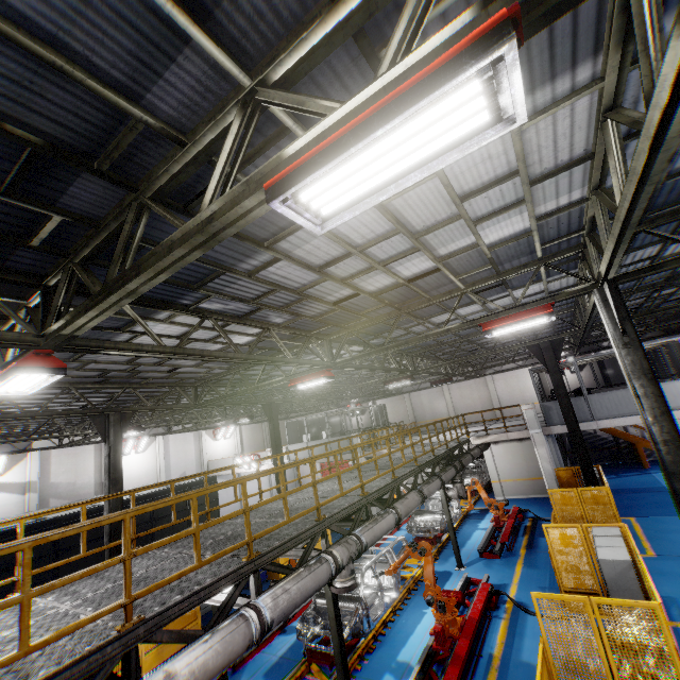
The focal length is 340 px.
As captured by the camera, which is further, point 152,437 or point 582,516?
point 152,437

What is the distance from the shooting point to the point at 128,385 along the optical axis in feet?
43.2

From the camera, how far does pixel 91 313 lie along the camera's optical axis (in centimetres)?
430

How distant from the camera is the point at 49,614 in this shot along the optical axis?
5.03m

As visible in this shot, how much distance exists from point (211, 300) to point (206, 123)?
4.47 m

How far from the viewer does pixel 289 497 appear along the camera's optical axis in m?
10.9

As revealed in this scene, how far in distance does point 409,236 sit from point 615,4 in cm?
354

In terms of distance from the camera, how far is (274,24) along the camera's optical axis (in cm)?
266

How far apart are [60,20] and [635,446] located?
30618 mm

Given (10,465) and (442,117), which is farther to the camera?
(10,465)

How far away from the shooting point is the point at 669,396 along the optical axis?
14875 mm

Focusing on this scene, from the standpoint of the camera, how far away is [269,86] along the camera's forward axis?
301 cm

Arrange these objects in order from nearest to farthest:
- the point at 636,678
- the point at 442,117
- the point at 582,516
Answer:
the point at 442,117
the point at 636,678
the point at 582,516

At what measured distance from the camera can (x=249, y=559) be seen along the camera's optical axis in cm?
575

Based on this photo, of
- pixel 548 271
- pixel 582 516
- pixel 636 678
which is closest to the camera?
pixel 636 678

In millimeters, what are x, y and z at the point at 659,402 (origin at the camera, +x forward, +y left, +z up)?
(6809, -6394, -1245)

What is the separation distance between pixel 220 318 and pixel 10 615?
5.98m

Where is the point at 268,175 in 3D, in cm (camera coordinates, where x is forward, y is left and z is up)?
(273, 58, 132)

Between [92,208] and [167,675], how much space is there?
18.5 ft

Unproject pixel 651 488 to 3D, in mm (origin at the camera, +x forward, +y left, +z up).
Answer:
(18078, -16581, -7881)

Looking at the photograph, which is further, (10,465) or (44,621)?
(10,465)

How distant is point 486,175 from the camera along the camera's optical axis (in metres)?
4.93

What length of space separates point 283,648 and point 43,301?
37.6 ft
